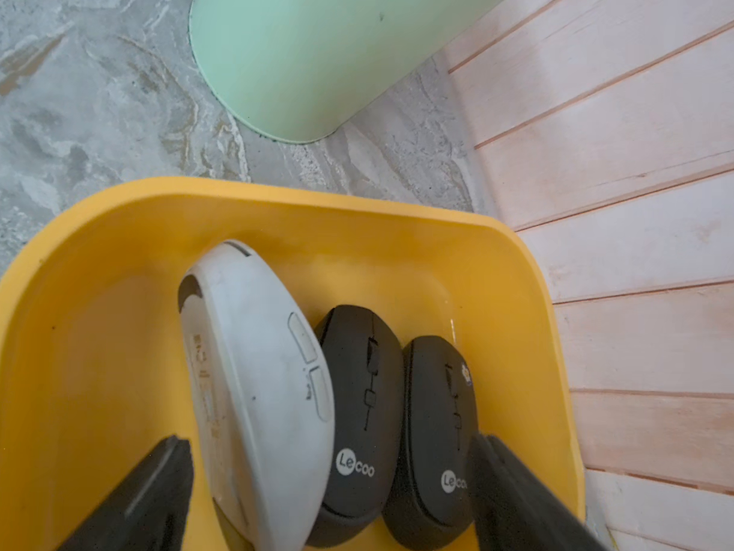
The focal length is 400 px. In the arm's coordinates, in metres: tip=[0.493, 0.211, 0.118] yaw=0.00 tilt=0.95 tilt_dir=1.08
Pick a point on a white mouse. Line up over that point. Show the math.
White mouse: pixel (254, 403)
Where the gripper would land: (269, 438)
Gap right in the image ~ -0.006 m
Gap up in the image ~ 0.009 m
Image right, in the arm's axes = (cos(yaw), sin(yaw)) = (cos(0.00), sin(0.00)) = (1.000, 0.000)
Image up, in the arm's axes = (-sin(yaw), cos(yaw)) = (0.000, 1.000)
Move = gap right * image right + gap up * image up = -0.006 * (1.000, 0.000) + 0.009 * (0.000, 1.000) = (-0.006, 0.009) m
New position = tip + move = (0.493, 0.211) + (-0.006, 0.009) = (0.487, 0.220) m
Distance to move = sqrt((-0.006)**2 + 0.009**2) = 0.011 m
Lined up already (within 0.02 m)? 0.011 < 0.02, so yes
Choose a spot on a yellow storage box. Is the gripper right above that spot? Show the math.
Yellow storage box: pixel (29, 346)
Where the gripper would land: (269, 438)
Gap right in the image ~ -0.066 m
Gap up in the image ~ 0.023 m
Image right, in the arm's axes = (cos(yaw), sin(yaw)) = (cos(0.00), sin(0.00)) = (1.000, 0.000)
Image up, in the arm's axes = (-sin(yaw), cos(yaw)) = (0.000, 1.000)
Move = gap right * image right + gap up * image up = -0.066 * (1.000, 0.000) + 0.023 * (0.000, 1.000) = (-0.066, 0.023) m
New position = tip + move = (0.493, 0.211) + (-0.066, 0.023) = (0.427, 0.234) m
Distance to move = sqrt((-0.066)**2 + 0.023**2) = 0.070 m
Lined up (within 0.02 m)? 0.070 >= 0.02, so no
